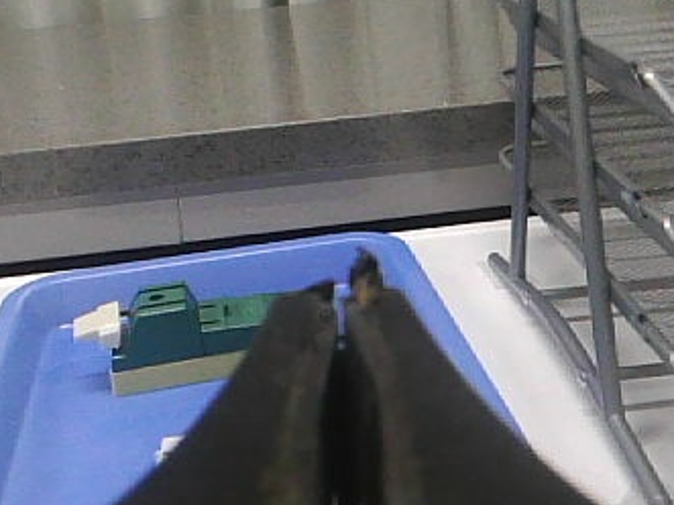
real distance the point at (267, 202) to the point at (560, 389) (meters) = 0.29
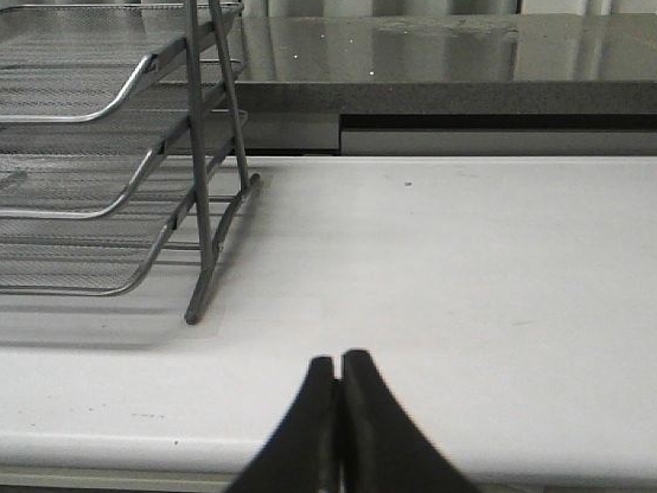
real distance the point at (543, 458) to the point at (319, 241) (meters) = 0.29
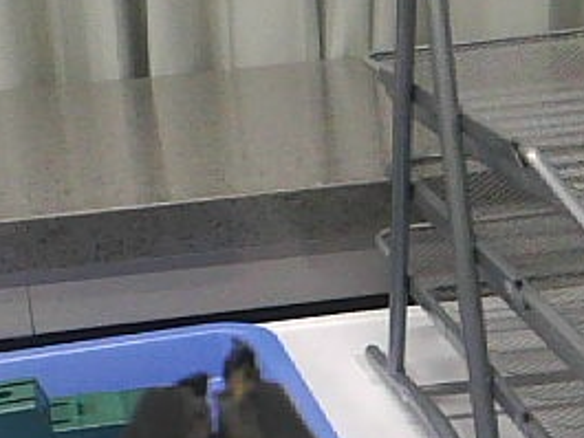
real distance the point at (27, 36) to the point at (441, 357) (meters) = 0.81
